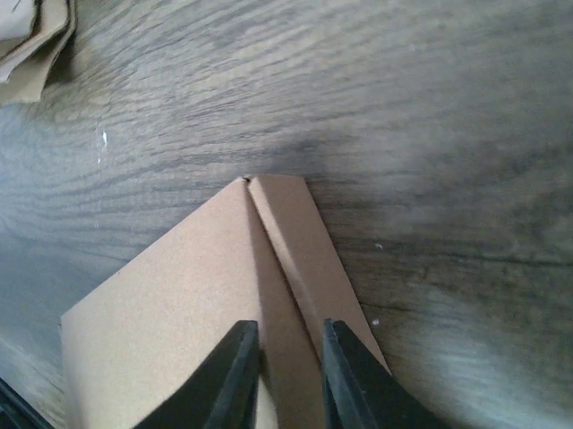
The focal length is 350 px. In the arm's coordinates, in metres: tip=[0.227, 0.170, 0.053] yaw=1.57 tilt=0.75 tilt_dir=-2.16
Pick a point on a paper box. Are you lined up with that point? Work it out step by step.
Paper box: at (252, 256)
Spot straight below the gripper: (290, 340)
Offset right in the image ≈ -0.013 m
Offset up in the image ≈ 0.022 m
Image right, in the arm's axes = (cos(yaw), sin(yaw)) = (cos(1.57), sin(1.57)) = (0.001, 1.000)
Image up, in the arm's axes = (-sin(yaw), cos(yaw)) = (-1.000, 0.001)
Move = offset right × image right + offset up × image up = -0.013 × (0.001, 1.000) + 0.022 × (-1.000, 0.001) = (-0.022, -0.013) m
Target = tip + move = (0.227, 0.170) + (-0.022, -0.013) = (0.205, 0.157) m
Distance to move = √((-0.022)² + (-0.013)²) = 0.026 m
Lined up (within 0.02 m)? 0.026 ≥ 0.02, so no
